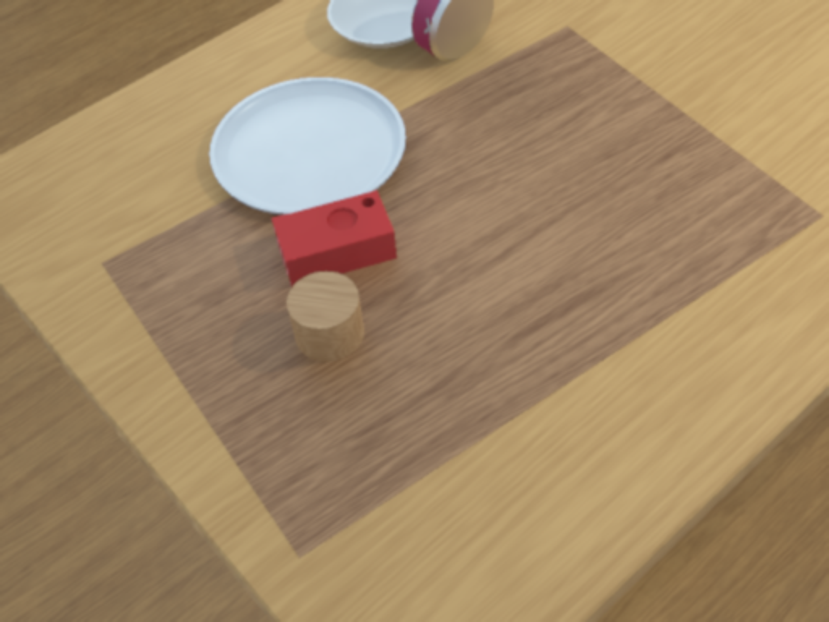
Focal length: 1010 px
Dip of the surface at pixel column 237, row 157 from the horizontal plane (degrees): 1°
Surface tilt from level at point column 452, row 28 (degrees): 90°
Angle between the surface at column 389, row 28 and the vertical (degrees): 90°
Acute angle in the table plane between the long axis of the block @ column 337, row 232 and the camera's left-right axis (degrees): 18°
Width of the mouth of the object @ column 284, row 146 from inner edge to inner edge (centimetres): 17.0 cm
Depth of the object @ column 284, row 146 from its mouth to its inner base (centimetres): 0.9 cm
